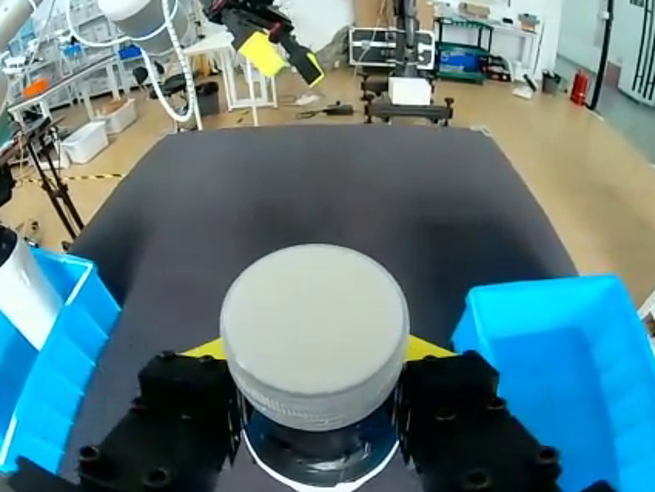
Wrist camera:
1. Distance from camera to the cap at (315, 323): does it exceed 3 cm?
yes
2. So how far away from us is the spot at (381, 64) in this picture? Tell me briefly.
The spot at (381, 64) is at a depth of 306.6 cm.
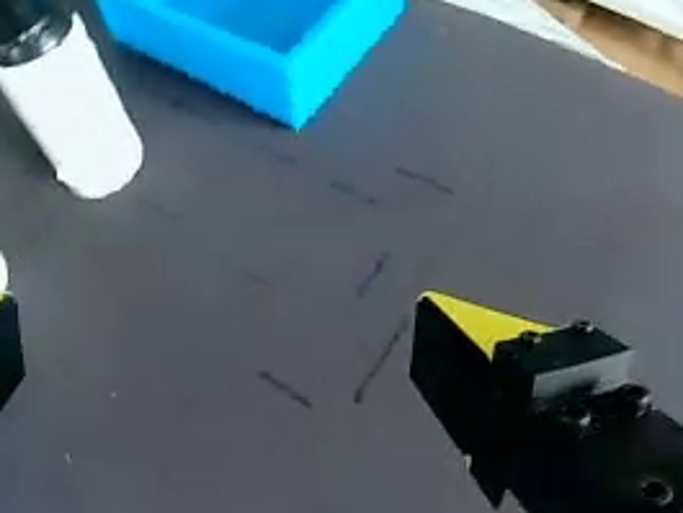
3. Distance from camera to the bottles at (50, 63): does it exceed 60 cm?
no
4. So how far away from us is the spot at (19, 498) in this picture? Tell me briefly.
The spot at (19, 498) is at a depth of 26.2 cm.
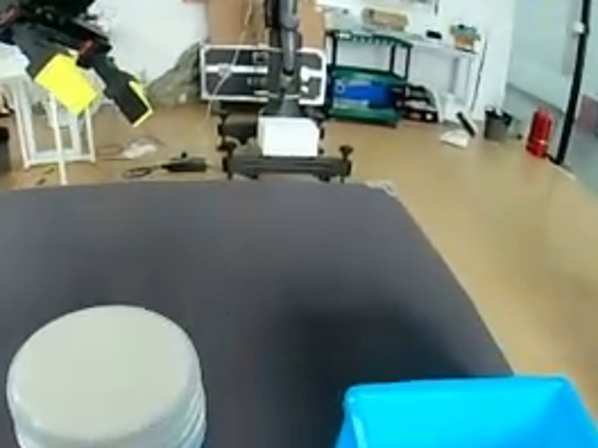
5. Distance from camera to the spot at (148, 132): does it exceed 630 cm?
no
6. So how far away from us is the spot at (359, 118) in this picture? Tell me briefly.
The spot at (359, 118) is at a depth of 386.2 cm.
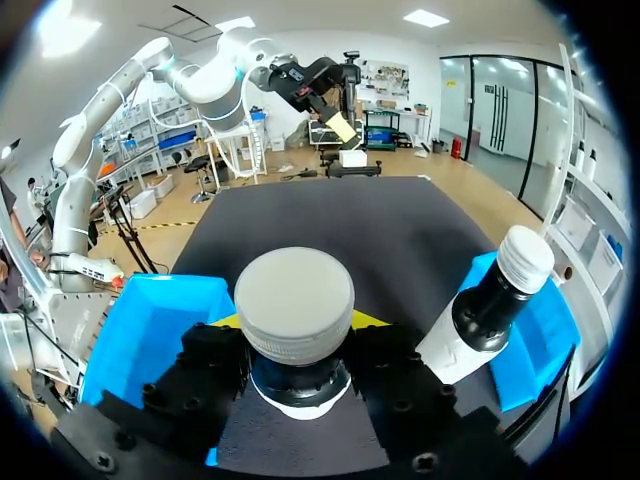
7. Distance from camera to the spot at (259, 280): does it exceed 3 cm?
yes
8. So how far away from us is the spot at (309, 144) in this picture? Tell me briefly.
The spot at (309, 144) is at a depth of 378.1 cm.
